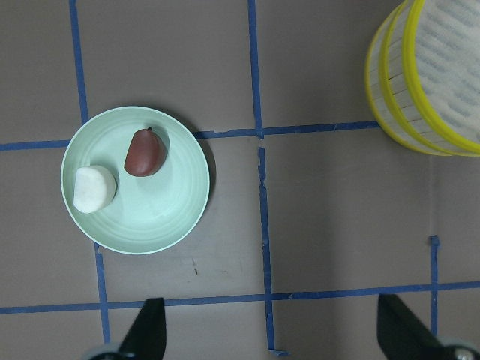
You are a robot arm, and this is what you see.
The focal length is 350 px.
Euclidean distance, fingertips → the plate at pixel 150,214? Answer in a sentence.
Measured at the fingertips, my distance to the plate at pixel 150,214 is 361 millimetres.
